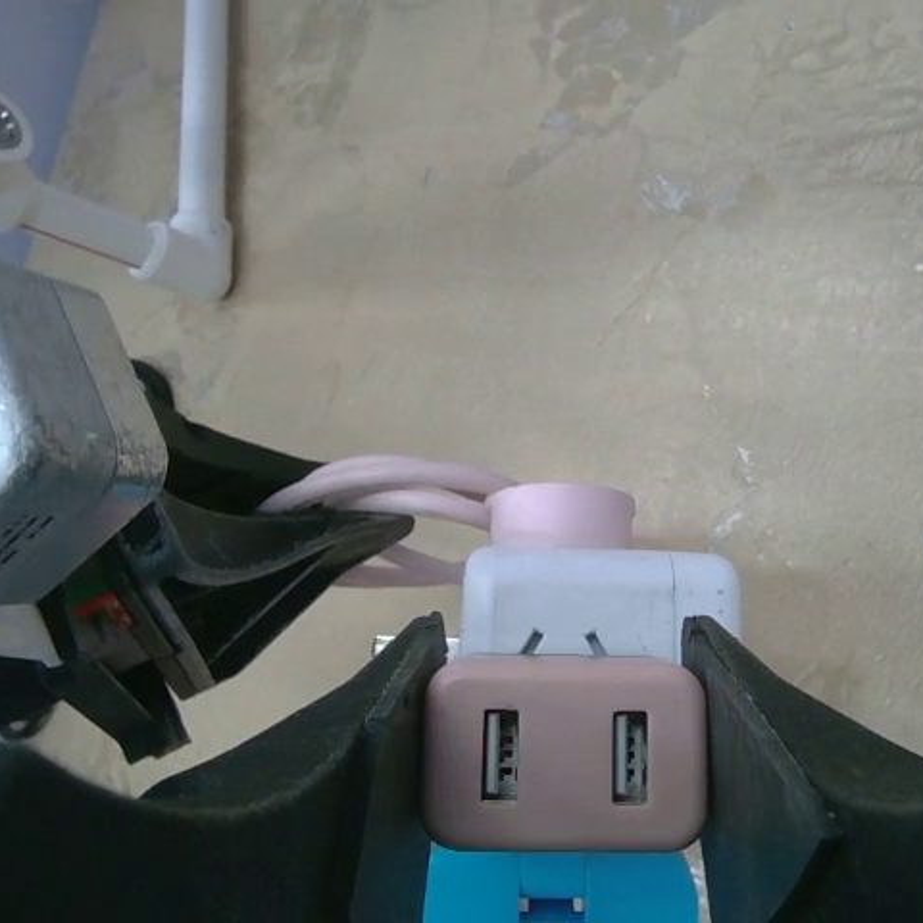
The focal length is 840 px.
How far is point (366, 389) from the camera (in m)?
0.395
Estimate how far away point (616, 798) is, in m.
0.110
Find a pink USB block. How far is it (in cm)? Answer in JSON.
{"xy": [566, 735], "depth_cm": 11.1}
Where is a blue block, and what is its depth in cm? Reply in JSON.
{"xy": [633, 885], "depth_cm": 17.5}
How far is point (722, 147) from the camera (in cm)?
30.4
